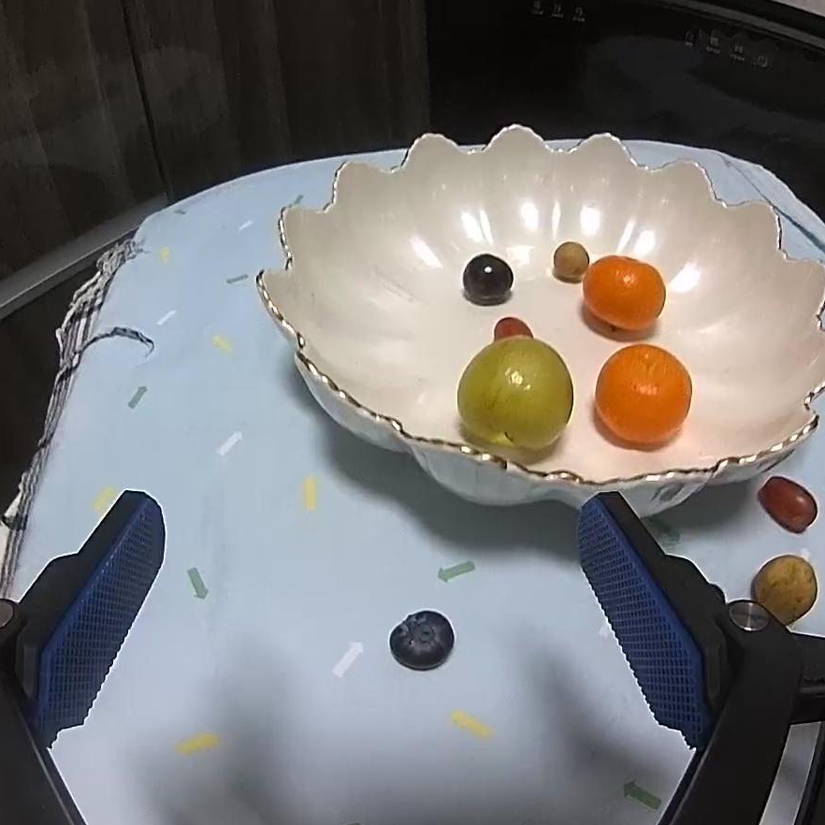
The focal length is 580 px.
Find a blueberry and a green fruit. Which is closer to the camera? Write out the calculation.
Blueberry: pixel (422, 639), depth ≈ 17.6 cm
Green fruit: pixel (513, 396), depth ≈ 21.3 cm
Comparison: 17.6 < 21.3
Answer: blueberry
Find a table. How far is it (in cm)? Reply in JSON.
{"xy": [209, 415], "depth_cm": 27.5}
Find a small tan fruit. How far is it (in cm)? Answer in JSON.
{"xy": [569, 261], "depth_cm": 32.0}
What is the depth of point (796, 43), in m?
0.375
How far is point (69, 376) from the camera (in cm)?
30.2
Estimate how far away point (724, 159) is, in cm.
43.1
